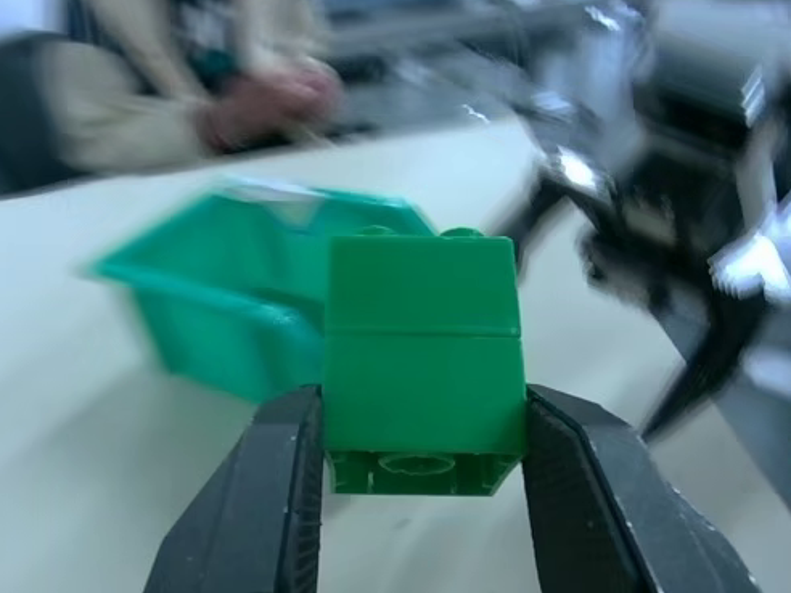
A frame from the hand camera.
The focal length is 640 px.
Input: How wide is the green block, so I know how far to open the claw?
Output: 3.1 cm
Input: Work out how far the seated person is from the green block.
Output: 87.9 cm
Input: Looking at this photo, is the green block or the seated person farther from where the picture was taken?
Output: the seated person
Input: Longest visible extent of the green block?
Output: 4.6 cm
